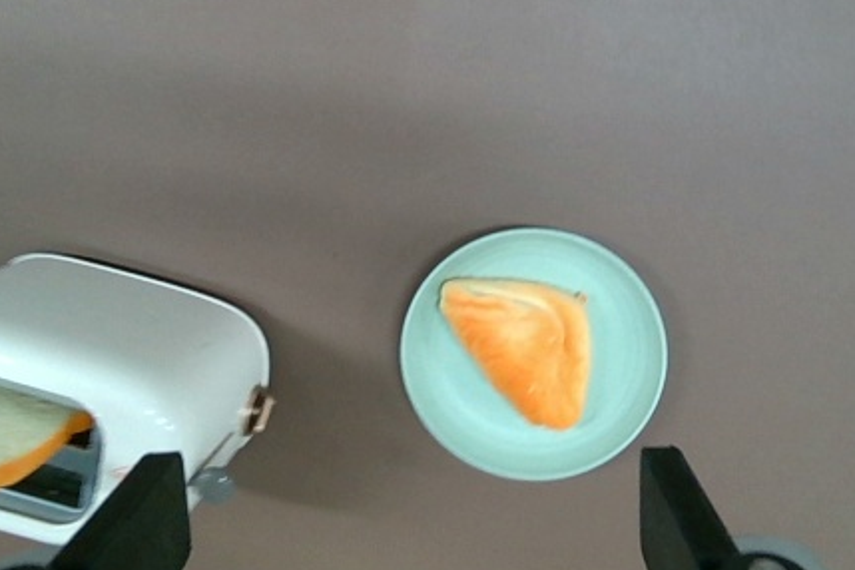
(1) Operator question: how far should I jog the arm left/right and up/down to center on the button at (216, 487)? Use a full sentence.
Solution: Lining the jaws up with the button at (216, 487) requires a translation of 0.152 meters to the left and 0.183 meters down.
(2) Relative to my fingertips, how far to the side is the toaster at (64, 379)? Use a full sentence.
Solution: The lateral move that lines the hand up with the toaster at (64, 379) is 0.238 meters to the left.
(3) Given the gripper's current pointing direction, how far ahead of the fingertips is the toaster at (64, 379)? Use a full sentence.
Solution: The axial distance from the jaws to the toaster at (64, 379) is 0.297 meters.
